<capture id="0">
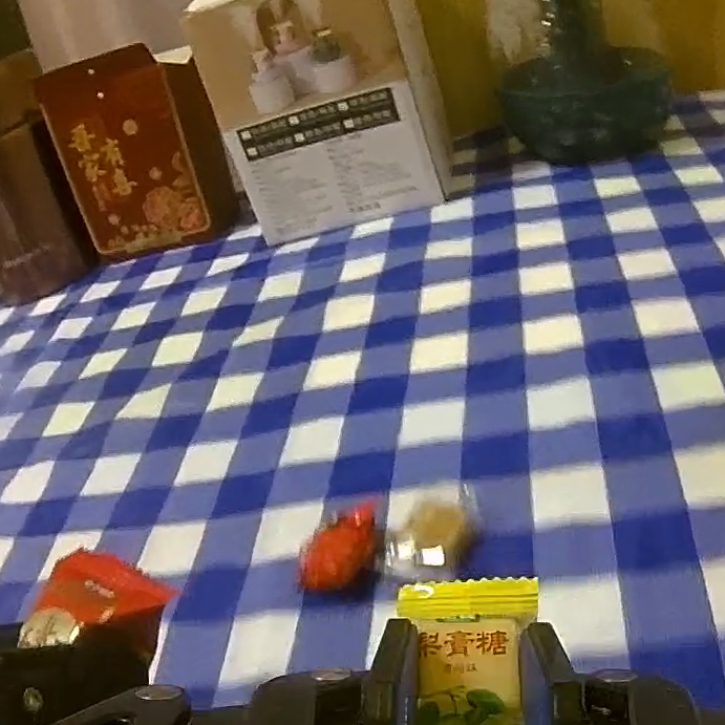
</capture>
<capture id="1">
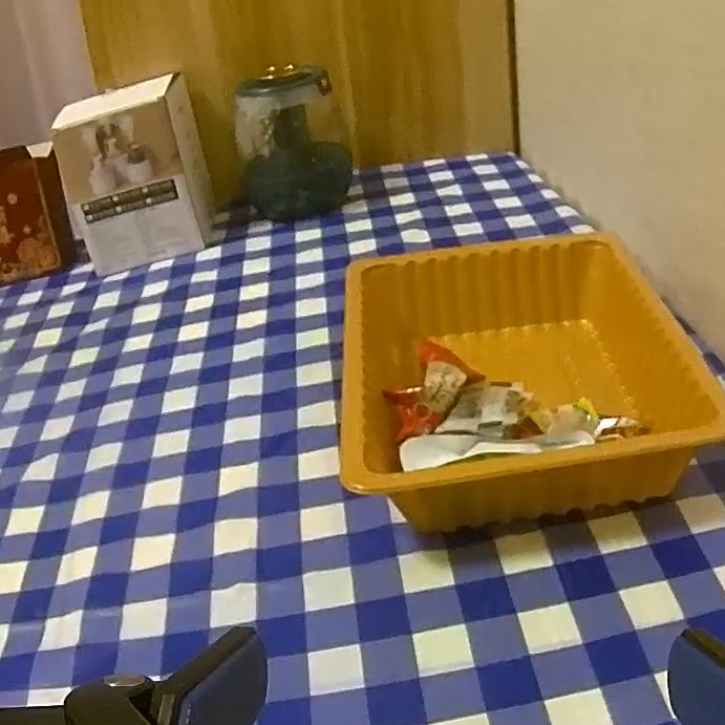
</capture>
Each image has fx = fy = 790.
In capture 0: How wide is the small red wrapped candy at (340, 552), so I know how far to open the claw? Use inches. 1.2 inches
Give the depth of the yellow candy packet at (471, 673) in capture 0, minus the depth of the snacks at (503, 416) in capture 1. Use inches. -12.8 inches
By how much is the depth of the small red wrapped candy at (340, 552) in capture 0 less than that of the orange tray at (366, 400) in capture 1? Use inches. 7.6 inches
